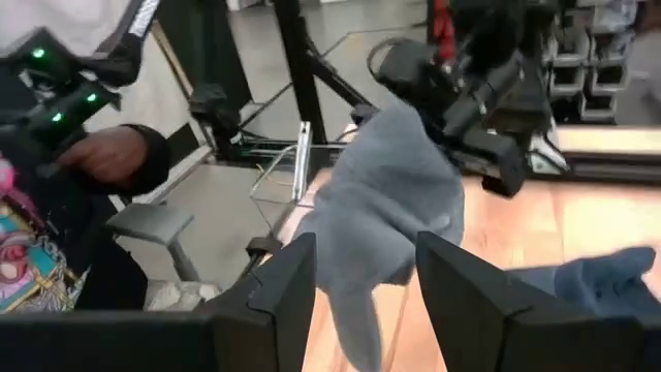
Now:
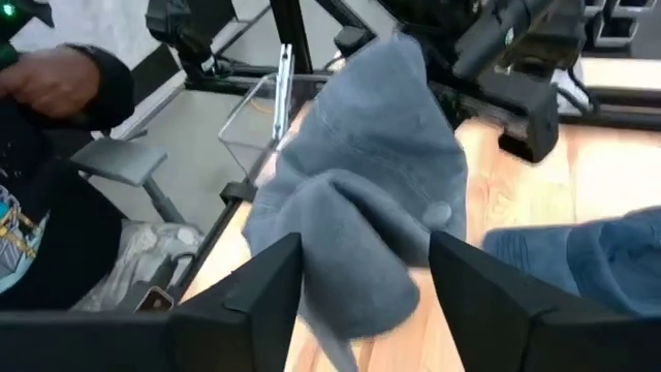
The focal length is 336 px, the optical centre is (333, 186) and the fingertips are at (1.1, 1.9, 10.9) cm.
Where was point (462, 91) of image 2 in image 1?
[451, 147]
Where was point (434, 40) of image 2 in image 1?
[428, 111]
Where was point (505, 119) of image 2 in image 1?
[484, 166]
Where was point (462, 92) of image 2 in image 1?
[451, 148]
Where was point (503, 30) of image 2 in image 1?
[477, 105]
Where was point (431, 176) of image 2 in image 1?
[434, 198]
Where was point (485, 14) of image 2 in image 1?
[463, 94]
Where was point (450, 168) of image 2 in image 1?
[450, 192]
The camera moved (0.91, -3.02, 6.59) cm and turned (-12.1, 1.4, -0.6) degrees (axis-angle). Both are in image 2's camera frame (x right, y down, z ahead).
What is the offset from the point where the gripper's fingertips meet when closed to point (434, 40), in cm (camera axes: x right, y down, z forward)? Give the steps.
Match in image 1: (428, 111)
Lens distortion: small
With the camera's turn undone = (428, 111) rotated by (12.1, -1.4, 0.6) degrees = (427, 33)
Disparity in x = 427 - 434 = -7 px, too small to triangulate
Depth by eye ≈ 21.0 cm
Right of the camera = (x - centre x) × depth / focal length = (434 - 333) × 21.0 / 336 = 6.3 cm
Down from the camera = (y - centre y) × depth / focal length = (40 - 186) × 21.0 / 336 = -9.1 cm
Offset = (right, down, depth) - fingertips = (6.3, -9.1, 21.0) - (1.1, 1.9, 10.9) = (5.2, -11.0, 10.1) cm
Between the fingers? no
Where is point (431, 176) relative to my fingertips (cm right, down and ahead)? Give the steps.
Match in image 1: (434, 198)
Lens distortion: small
With the camera's turn undone = (434, 198) rotated by (12.1, -1.4, 0.6) degrees = (427, 128)
Disparity in y = 128 - 176 = -48 px
Pixels from centre = 128 - 186 = -58 px
Depth = (focal length × move down - pixels from centre × move ahead) / disparity = (336 × (-3.02) - (-58) × 6.59) / (-48) = (-1014.72 - (-382.22)) / (-48) = -632.5 / (-48) = 13.2 cm
Right of the camera = (x - centre x) × depth / focal length = (431 - 333) × 13.2 / 336 = 3.8 cm
Down from the camera = (y - centre y) × depth / focal length = (176 - 186) × 13.2 / 336 = -0.4 cm
Offset = (right, down, depth) - fingertips = (3.8, -0.4, 13.2) - (1.1, 1.9, 10.9) = (2.7, -2.3, 2.3) cm
Between the fingers? no
